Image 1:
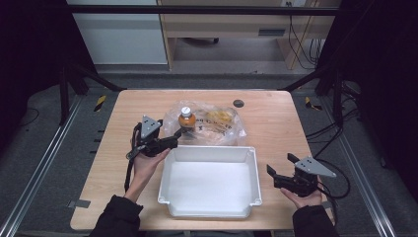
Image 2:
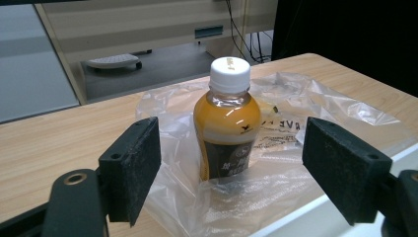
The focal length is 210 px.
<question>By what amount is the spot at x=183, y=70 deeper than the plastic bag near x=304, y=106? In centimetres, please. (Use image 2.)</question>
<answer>152 centimetres.</answer>
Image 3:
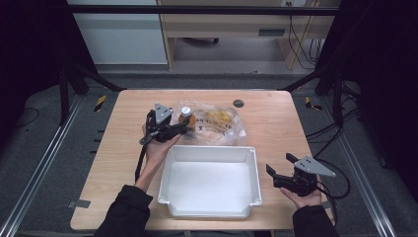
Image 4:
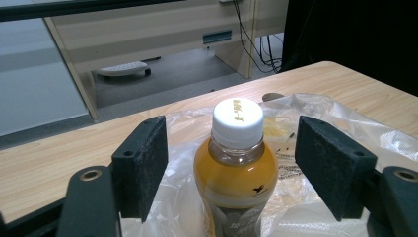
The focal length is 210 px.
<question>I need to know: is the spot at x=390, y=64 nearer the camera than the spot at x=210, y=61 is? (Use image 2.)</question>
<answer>Yes.</answer>
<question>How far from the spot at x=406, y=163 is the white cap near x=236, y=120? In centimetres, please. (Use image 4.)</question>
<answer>22 centimetres.</answer>
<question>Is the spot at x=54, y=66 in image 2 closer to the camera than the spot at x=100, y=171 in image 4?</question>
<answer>No.</answer>
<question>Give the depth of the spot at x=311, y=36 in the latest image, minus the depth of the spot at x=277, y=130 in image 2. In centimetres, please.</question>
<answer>99 centimetres.</answer>
